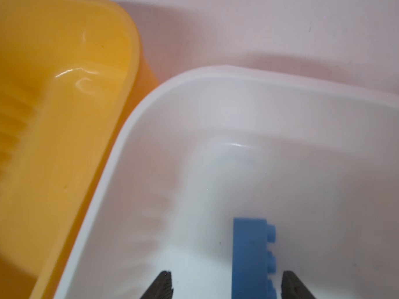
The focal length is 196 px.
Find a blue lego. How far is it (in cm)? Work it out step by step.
Position in the image: (250, 284)
Endpoints: (232, 281), (272, 281)
Size in the image = 272 - 232 = 40 px
Real size ~ 2.3 cm
Distance from the camera = focal length * real size / size in the image = 196 * 2.3 / 40 = 11.3 cm
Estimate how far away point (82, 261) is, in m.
0.095
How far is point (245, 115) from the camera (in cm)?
11.8
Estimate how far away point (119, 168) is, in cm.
10.2
